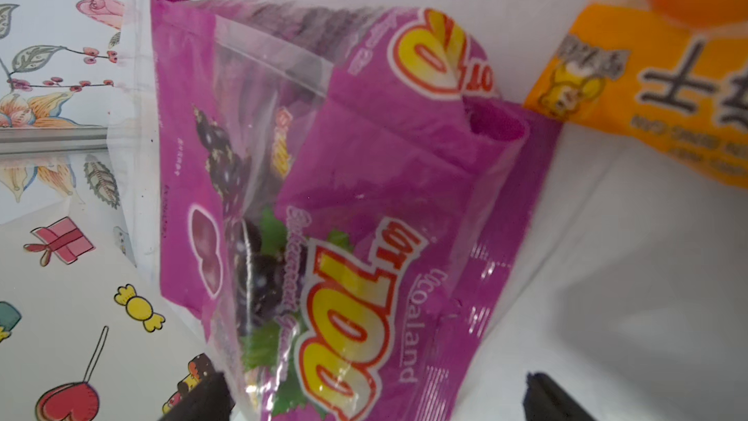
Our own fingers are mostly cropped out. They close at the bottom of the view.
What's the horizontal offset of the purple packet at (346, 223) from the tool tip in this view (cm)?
0.5 cm to the left
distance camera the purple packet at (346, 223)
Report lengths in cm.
8.3 cm
